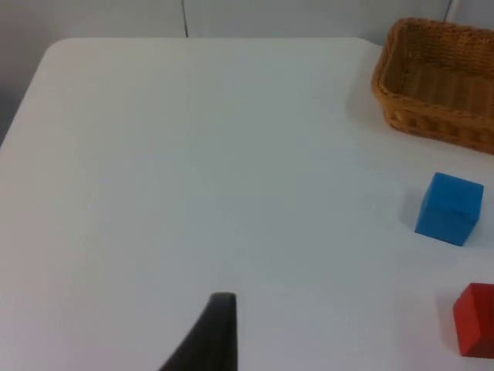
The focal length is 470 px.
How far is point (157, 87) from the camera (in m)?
0.667
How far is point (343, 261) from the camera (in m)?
0.484
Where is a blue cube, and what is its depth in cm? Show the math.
Position in the image: (449, 209)
Endpoints: (441, 240), (460, 178)
Apparent span = sqrt((460 - 441)^2 + (240 - 178)^2) = 65 px
Physical span: about 6.6 cm
Distance = focal length * physical span / apparent span = 470 * 6.6 / 65 = 47.7 cm
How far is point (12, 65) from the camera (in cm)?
76.7
